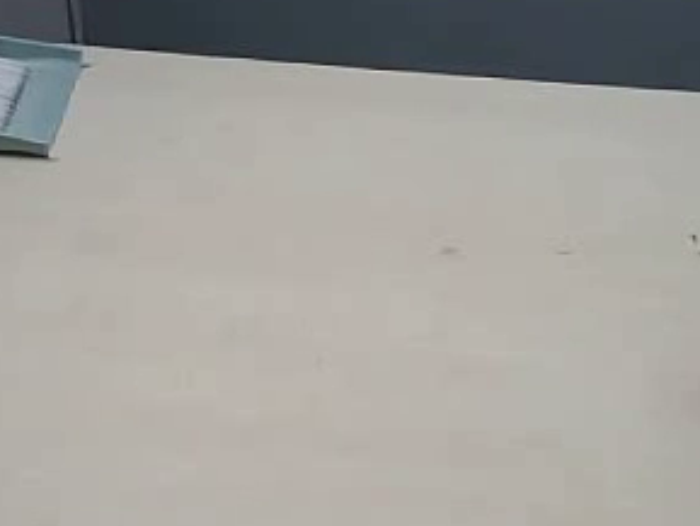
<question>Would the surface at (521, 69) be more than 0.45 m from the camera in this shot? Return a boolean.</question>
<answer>True</answer>
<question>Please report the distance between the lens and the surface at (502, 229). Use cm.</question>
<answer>53.2 cm.</answer>
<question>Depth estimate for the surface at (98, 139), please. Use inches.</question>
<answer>23.3 in.</answer>
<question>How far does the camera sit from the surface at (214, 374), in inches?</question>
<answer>16.8 in.</answer>
